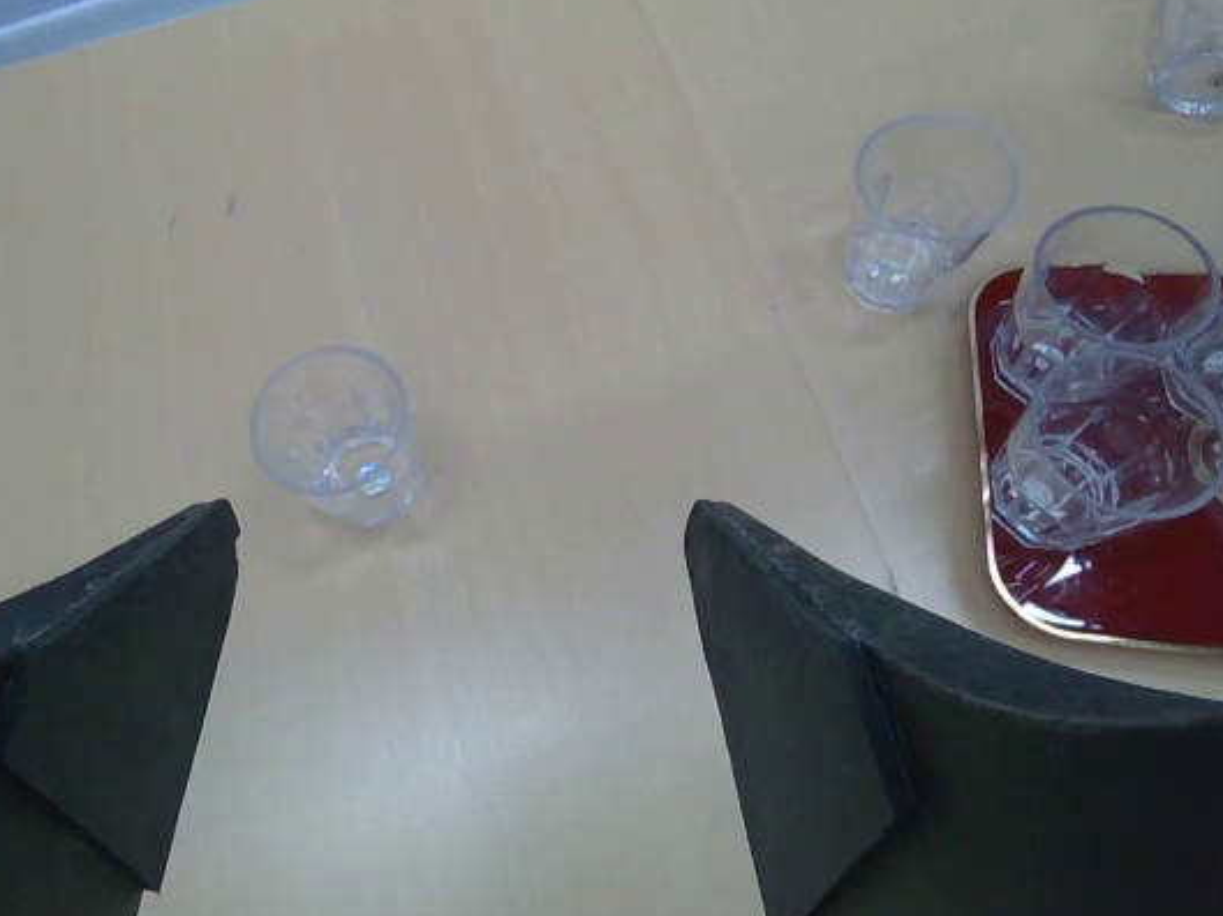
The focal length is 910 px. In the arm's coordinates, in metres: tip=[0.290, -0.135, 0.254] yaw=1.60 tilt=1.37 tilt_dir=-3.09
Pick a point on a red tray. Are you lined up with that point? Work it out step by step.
Red tray: at (1150, 586)
Where the gripper would land if lowered vertically: (554, 736)
Offset right in the image ≈ 0.237 m
Offset up in the image ≈ 0.047 m
Image right, in the arm's axes = (cos(yaw), sin(yaw)) = (cos(1.60), sin(1.60)) = (-0.029, 1.000)
Image up, in the arm's axes = (-sin(yaw), cos(yaw)) = (-1.000, -0.029)
Move = offset right × image right + offset up × image up = 0.237 × (-0.029, 1.000) + 0.047 × (-1.000, -0.029) = (-0.054, 0.236) m
Goal = tip + move = (0.290, -0.135) + (-0.054, 0.236) = (0.236, 0.101) m
Distance to move = √((-0.054)² + 0.236²) = 0.242 m
Lined up (within 0.02 m)? 0.242 ≥ 0.02, so no
